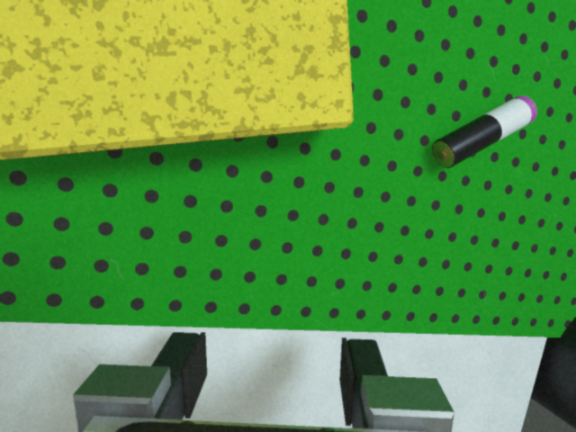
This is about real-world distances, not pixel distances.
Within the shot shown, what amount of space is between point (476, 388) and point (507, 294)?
5.7cm

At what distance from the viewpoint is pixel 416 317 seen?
0.19 metres

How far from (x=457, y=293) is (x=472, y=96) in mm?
100

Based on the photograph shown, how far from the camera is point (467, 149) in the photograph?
0.540 feet

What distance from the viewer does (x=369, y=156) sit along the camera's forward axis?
166mm

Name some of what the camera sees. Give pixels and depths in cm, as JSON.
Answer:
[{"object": "battery", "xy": [483, 131], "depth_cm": 16.6}, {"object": "sponge", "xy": [168, 72], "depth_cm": 11.2}]

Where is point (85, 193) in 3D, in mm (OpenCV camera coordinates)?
(-74, -8, 134)

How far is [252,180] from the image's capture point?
0.15 m

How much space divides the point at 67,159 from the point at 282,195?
0.266 feet

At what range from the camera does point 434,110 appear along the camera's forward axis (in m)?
0.17

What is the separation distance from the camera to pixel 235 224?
153 mm

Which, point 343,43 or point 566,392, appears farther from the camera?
point 566,392

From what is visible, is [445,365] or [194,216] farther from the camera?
[445,365]

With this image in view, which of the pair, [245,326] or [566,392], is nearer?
[245,326]

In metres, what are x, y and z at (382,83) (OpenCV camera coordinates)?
(0.041, -0.058, 0.162)

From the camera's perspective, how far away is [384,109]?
165 mm

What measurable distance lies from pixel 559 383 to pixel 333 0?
0.814 ft

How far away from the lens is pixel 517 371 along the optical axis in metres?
0.22
